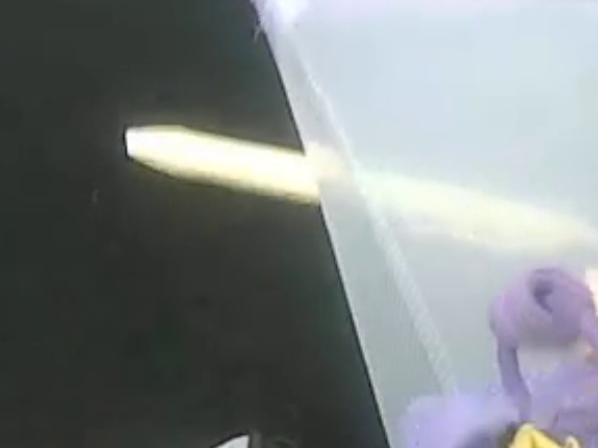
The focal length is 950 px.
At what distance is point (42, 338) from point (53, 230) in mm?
39

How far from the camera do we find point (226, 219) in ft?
0.927

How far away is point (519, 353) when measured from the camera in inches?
5.48

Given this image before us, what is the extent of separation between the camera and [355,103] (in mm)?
298

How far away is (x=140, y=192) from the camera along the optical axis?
0.293 meters

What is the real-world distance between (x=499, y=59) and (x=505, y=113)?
0.087 feet

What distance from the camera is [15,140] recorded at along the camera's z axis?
0.312 m

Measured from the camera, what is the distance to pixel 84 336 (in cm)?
25.9

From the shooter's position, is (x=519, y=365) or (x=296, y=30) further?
(x=296, y=30)

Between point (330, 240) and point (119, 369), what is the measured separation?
2.74 inches

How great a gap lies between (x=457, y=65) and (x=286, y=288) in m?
0.097

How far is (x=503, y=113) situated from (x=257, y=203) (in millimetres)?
79

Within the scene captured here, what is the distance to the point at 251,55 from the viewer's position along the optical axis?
331 mm

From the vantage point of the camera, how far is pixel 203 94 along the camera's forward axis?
0.319 meters

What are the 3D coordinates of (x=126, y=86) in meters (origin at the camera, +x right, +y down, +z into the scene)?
(-0.057, -0.045, 0.325)

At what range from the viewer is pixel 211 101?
1.039ft

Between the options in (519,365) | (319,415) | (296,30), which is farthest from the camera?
(296,30)

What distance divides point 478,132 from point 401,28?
57mm

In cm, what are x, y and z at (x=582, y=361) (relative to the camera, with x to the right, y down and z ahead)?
(4.1, 2.0, 13.5)

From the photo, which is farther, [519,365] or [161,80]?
[161,80]

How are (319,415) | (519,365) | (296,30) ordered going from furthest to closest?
(296,30) → (319,415) → (519,365)

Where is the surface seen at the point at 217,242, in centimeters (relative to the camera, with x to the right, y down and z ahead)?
(-2.4, 0.6, 27.7)
